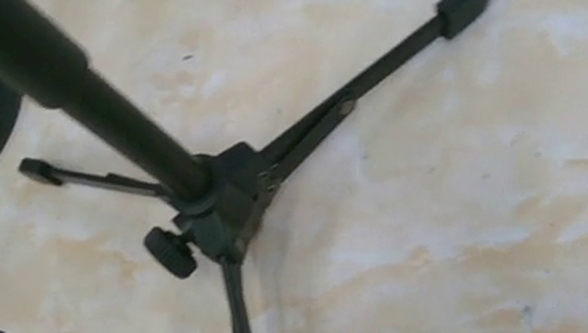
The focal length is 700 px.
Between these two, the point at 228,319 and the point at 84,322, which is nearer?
the point at 228,319

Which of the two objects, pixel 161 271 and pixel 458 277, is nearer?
pixel 458 277

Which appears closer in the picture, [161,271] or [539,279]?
[539,279]

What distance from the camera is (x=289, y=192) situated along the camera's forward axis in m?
0.278

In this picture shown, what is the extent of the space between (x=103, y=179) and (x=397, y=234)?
0.136 m

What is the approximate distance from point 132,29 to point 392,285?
0.187 meters

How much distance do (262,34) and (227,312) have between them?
0.125 meters

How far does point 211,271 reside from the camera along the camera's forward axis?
0.904 feet

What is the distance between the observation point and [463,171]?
0.835 feet

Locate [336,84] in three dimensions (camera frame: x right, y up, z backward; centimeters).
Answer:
(1.6, 3.2, -28.9)

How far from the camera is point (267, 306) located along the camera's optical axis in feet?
0.856

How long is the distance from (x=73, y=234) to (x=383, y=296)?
148 millimetres

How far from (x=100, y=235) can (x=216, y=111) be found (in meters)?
0.075

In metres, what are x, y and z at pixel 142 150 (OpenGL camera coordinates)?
(-0.045, 0.005, -0.204)

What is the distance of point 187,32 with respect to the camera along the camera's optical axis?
0.331 meters

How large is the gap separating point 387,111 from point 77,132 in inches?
6.00

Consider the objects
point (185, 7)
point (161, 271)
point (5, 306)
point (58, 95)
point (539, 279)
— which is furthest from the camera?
point (185, 7)

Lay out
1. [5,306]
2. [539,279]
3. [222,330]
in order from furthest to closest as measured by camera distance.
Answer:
[5,306] → [222,330] → [539,279]

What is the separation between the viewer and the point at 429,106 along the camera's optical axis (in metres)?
0.270

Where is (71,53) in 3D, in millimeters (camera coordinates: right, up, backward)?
(-54, 27, -170)

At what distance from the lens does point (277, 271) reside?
0.265m

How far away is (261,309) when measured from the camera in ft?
0.857

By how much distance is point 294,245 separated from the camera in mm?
267
